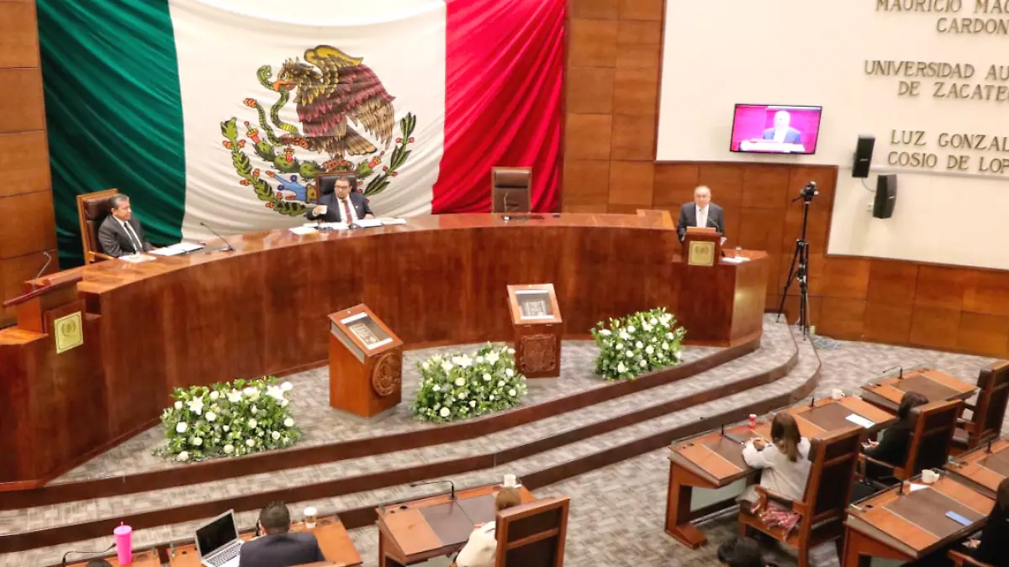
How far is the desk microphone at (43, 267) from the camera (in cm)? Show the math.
Edge pixels: (46, 251), (37, 279)
Real span parallel to the image plane ≈ 23.1 cm
Apparent span = sqrt((46 - 37)^2 + (279 - 251)^2) = 29 px
Focal length ≈ 920 px
Distance = focal length * real span / apparent span = 920 * 23.1 / 29 = 732.8 cm
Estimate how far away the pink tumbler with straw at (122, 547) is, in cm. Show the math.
Edge pixels: (123, 523), (123, 565)
Real span parallel to the image plane ≈ 18.8 cm
Apparent span = 565 - 523 = 42 px
Distance = focal length * real span / apparent span = 920 * 18.8 / 42 = 411.8 cm
